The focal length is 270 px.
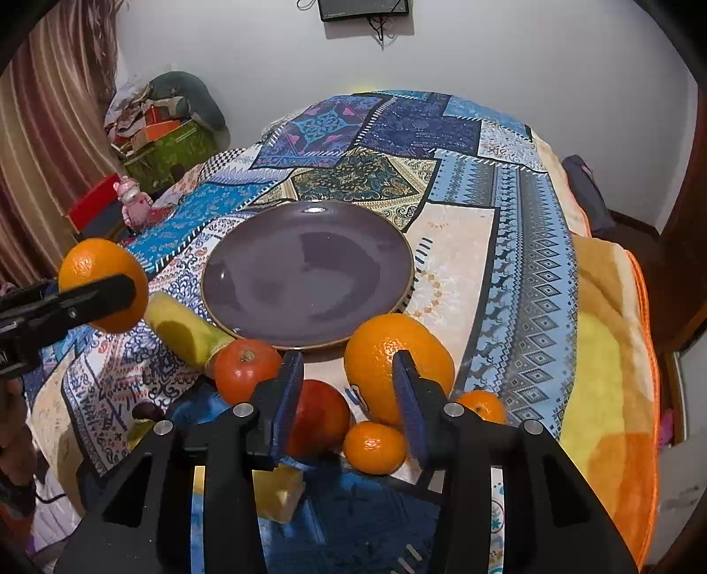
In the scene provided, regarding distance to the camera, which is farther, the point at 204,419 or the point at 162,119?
the point at 162,119

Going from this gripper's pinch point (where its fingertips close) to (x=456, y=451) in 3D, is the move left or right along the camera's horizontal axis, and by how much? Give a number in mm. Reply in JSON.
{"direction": "right", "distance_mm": 28}

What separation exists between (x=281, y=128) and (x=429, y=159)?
32.7 cm

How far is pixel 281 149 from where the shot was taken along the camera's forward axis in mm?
486

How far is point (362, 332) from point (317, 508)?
0.109 m

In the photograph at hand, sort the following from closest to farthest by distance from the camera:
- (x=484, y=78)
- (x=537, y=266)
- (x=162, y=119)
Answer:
(x=537, y=266) < (x=484, y=78) < (x=162, y=119)

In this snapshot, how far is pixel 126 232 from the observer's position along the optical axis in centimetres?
75.9

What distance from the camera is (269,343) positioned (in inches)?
7.14

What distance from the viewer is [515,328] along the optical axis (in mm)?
176

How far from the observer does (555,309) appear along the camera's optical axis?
16.7cm

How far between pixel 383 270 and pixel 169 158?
58.67 inches

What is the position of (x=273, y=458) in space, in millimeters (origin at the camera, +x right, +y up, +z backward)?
(-21, -48, -66)

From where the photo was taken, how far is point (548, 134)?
3.045 ft

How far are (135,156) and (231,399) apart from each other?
166.5cm

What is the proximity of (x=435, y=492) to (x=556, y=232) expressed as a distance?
0.253 metres

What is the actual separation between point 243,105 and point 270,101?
0.181 m

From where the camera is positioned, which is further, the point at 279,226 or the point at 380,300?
the point at 279,226

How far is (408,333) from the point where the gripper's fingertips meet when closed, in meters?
0.037

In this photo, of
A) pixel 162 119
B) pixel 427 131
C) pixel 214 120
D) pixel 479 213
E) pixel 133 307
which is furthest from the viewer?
pixel 214 120

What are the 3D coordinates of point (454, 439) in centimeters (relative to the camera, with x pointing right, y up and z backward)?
(3.1, -4.1, -6.5)

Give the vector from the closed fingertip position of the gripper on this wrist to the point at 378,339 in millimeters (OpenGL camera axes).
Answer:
(16, 12, -11)

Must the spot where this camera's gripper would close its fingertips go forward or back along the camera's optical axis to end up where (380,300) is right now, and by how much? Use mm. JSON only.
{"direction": "forward", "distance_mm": 88}

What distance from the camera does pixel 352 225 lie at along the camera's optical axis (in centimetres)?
28.0

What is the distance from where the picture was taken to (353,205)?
0.290 metres

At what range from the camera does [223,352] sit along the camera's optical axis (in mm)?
157

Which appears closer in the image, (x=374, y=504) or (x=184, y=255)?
(x=374, y=504)

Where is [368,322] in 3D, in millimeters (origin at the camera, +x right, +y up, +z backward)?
(13, -16, -151)
